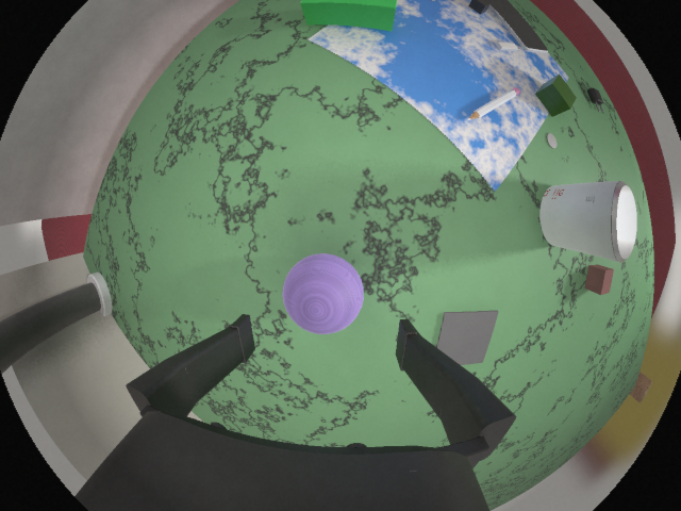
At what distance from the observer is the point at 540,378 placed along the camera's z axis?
22.0 centimetres

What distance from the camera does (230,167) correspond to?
0.202 meters

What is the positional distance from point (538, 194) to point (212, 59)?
1.440 ft

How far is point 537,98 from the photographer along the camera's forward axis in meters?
0.153

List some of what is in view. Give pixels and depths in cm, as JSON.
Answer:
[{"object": "can", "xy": [575, 218], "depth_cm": 12.5}, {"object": "pencil", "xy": [494, 103], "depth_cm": 15.8}, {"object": "block", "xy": [350, 13], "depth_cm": 13.7}, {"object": "coin", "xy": [551, 141], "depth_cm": 16.2}, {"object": "ball", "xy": [322, 294], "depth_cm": 15.0}, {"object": "tile", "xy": [466, 335], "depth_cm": 21.2}]

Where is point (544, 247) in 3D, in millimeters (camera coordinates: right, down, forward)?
(244, -10, 189)

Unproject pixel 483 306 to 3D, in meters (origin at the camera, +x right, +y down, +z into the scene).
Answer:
(0.158, 0.056, 0.207)

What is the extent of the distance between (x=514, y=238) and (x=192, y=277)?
373 mm

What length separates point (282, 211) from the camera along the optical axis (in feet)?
0.677

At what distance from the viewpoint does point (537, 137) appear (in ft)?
0.544

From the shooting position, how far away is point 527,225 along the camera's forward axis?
0.614ft

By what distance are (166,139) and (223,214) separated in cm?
14.9

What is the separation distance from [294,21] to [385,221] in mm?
278

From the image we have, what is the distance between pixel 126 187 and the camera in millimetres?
217

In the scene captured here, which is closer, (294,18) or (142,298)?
(294,18)

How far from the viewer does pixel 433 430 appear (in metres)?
0.246

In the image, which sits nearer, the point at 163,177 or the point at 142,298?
the point at 163,177
